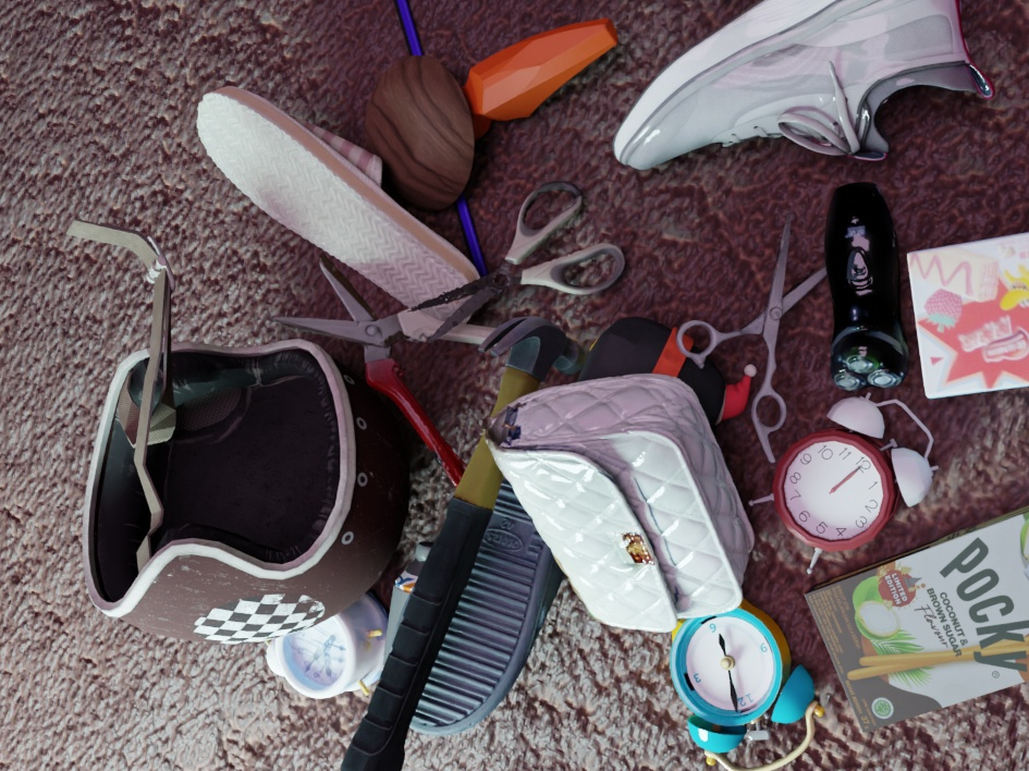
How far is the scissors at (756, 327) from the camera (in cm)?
69.1
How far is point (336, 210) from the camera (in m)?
0.762
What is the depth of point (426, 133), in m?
0.764
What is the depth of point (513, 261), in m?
0.742
